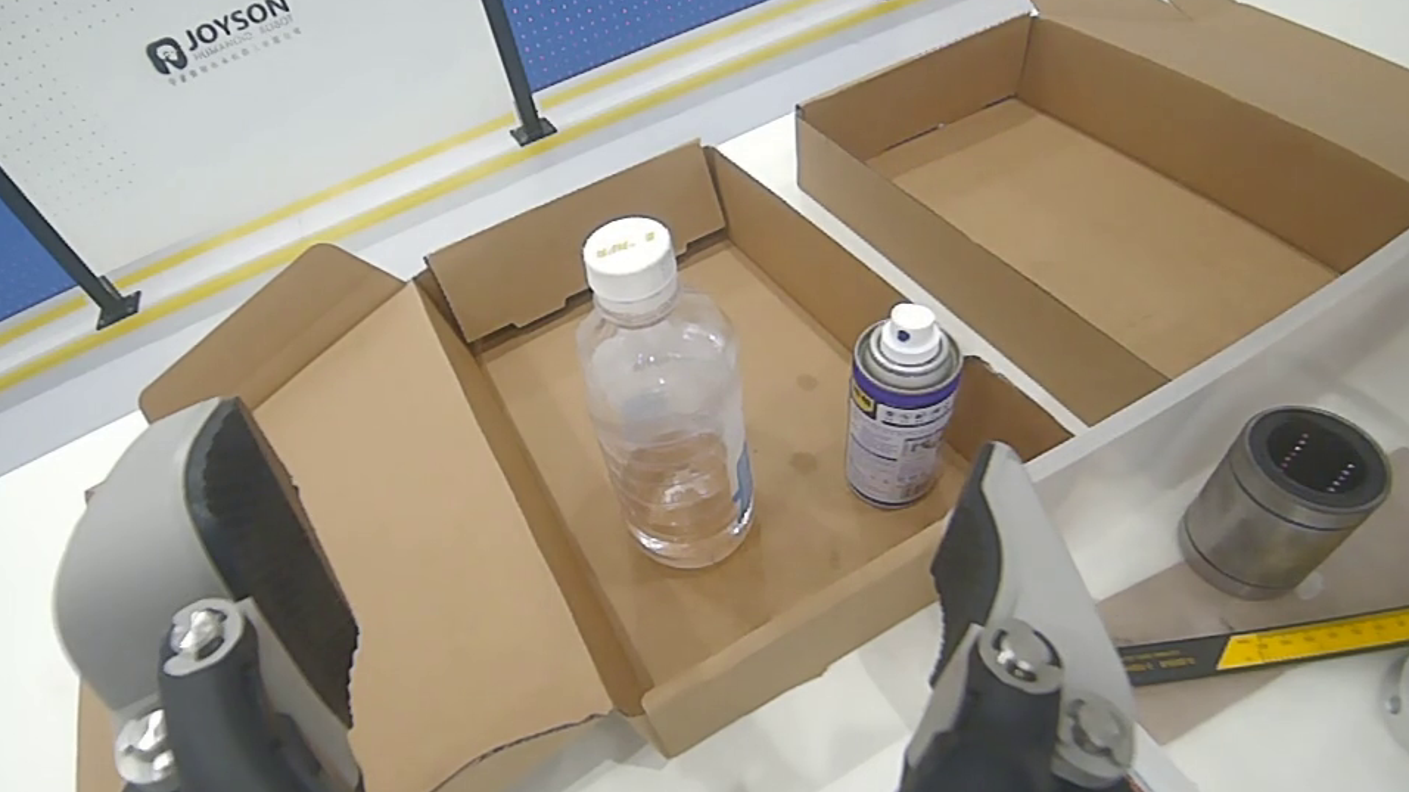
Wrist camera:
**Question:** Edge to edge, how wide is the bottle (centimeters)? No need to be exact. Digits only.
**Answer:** 6

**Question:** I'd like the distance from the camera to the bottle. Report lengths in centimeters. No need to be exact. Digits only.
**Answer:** 26

